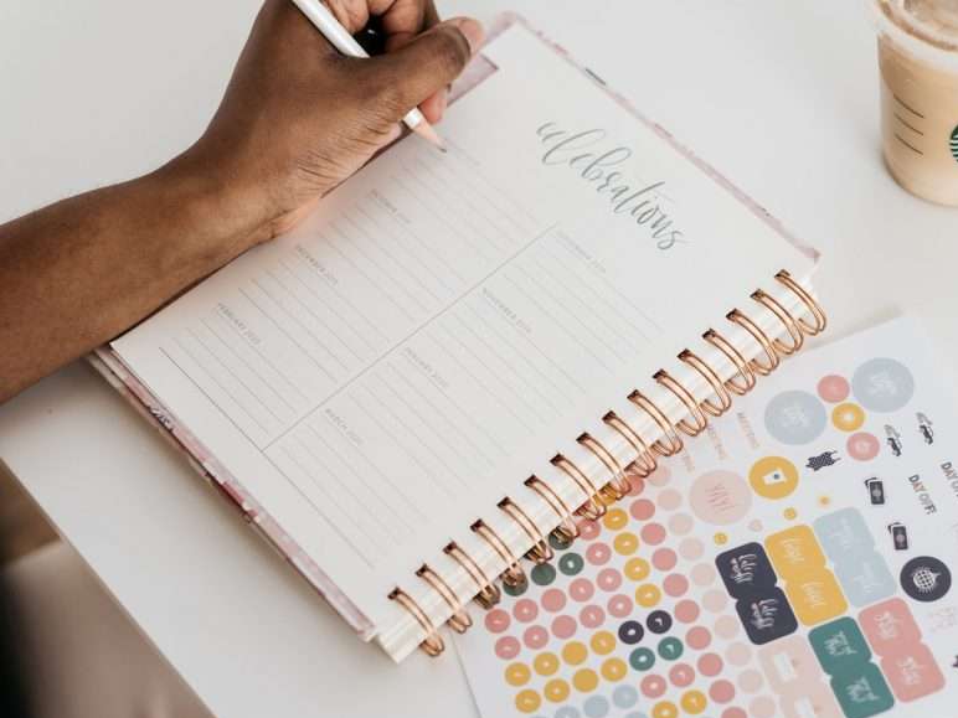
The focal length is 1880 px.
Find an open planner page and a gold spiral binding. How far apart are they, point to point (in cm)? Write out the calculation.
Open planner page: at (453, 320), depth ~ 74.9 cm
Gold spiral binding: at (614, 465), depth ~ 72.2 cm
Gap in the image plane ~ 8.6 cm
Depth gap = 74.9 - 72.2 = 2.7 cm
Total distance = sqrt(gap in the image plane**2 + depth gap**2) = sqrt(8.6**2 + 2.7**2) = 9.0 cm
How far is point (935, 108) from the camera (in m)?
0.734
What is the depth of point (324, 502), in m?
0.722
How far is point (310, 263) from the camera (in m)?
0.768
